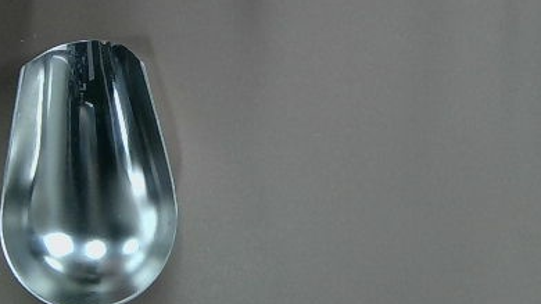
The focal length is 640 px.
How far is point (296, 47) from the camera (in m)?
0.381
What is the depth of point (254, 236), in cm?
39.3
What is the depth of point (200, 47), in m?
0.380
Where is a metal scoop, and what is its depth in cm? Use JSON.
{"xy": [90, 213], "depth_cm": 35.6}
